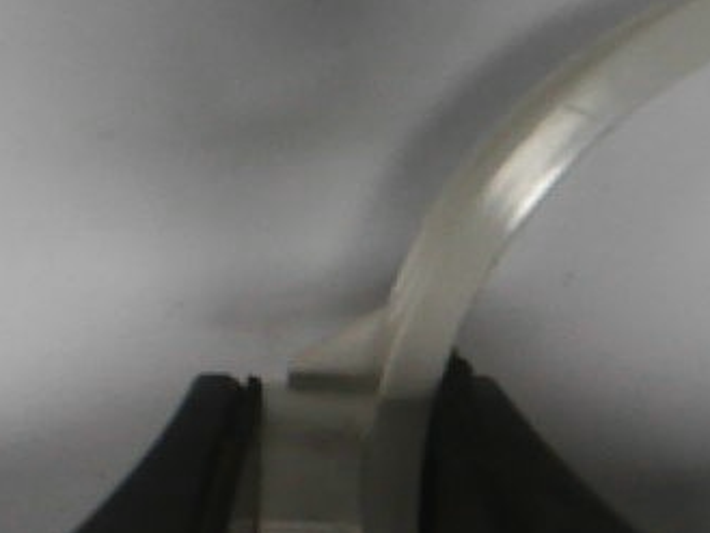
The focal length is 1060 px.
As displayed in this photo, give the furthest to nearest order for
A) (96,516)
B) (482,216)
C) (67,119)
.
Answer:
(67,119) > (482,216) > (96,516)

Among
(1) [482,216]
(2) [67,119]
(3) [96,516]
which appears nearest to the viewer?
(3) [96,516]

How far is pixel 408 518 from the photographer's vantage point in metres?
0.125

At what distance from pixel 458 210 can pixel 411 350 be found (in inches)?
0.67

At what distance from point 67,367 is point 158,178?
0.029 metres

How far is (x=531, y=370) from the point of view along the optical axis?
15.4cm

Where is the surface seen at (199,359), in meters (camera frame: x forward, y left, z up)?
(0.147, 0.021, -0.013)

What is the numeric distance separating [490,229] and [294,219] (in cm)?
3.4

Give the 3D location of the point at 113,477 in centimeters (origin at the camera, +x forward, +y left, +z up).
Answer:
(14.8, 3.3, -2.9)

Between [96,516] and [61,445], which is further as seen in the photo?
[61,445]

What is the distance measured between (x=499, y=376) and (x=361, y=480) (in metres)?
0.036

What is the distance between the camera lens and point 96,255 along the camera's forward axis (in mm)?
143

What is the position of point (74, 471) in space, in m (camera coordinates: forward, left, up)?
(0.147, 0.039, -0.028)

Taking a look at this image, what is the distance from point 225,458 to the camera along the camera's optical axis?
0.103 metres

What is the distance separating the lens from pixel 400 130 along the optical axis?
14.5cm

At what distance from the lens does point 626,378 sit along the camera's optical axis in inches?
6.18

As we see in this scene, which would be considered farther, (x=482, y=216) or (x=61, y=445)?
(x=61, y=445)

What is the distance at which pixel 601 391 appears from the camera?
0.157 meters

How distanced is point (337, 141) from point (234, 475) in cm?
5.7

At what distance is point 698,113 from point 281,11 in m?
0.061

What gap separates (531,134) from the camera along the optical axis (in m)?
0.119

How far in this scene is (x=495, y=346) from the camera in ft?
0.500

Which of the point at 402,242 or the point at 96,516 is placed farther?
the point at 402,242
